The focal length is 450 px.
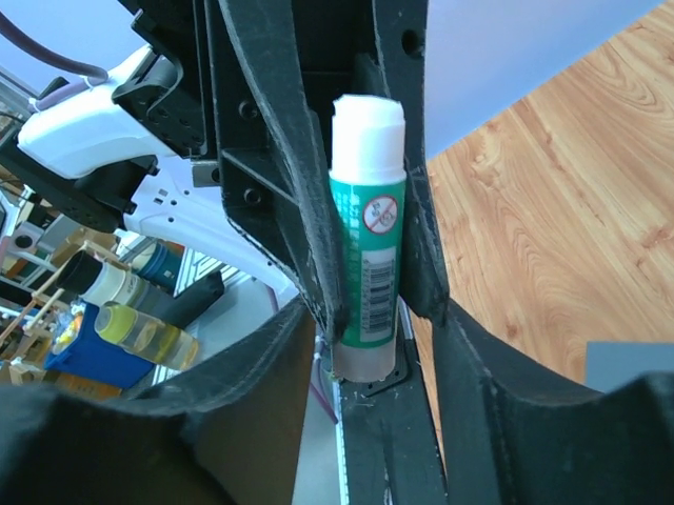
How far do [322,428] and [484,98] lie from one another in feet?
1.80

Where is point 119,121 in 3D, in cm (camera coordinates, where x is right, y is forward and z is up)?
(-15.5, 33.4, 9.4)

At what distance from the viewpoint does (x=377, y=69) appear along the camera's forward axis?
130mm

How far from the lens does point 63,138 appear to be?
0.38 metres

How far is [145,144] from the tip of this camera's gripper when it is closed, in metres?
0.28

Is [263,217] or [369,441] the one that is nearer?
[263,217]

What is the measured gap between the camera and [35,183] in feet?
1.39

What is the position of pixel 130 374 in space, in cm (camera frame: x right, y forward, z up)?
(-117.9, 268.2, -69.7)

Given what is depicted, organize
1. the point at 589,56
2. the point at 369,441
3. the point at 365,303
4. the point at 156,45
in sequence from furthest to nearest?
the point at 589,56 > the point at 369,441 > the point at 156,45 > the point at 365,303

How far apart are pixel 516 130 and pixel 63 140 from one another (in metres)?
0.54

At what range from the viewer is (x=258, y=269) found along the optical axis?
0.52 m

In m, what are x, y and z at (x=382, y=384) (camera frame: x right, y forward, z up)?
(0.056, 0.543, -0.159)

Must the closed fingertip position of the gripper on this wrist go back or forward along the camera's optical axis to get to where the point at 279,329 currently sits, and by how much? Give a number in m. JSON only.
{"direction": "back", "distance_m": 0.039}

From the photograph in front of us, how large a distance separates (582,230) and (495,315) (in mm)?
133

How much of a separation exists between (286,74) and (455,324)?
0.08 metres

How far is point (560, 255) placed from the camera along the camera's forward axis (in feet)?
1.57

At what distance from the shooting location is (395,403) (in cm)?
52.1

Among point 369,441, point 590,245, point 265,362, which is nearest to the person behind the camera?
point 265,362

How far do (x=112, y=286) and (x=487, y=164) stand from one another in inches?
98.22

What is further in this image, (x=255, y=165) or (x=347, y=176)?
(x=255, y=165)

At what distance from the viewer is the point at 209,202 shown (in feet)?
1.60

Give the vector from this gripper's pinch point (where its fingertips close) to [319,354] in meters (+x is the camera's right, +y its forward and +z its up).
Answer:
(-0.029, 0.497, -0.127)

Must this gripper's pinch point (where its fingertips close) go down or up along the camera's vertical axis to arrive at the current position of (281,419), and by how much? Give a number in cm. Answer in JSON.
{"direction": "down", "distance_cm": 2.0}

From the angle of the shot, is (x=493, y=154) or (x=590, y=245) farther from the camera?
(x=493, y=154)

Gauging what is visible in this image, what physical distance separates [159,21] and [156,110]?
53mm

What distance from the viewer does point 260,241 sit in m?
0.15

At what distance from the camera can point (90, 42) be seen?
62.1 centimetres
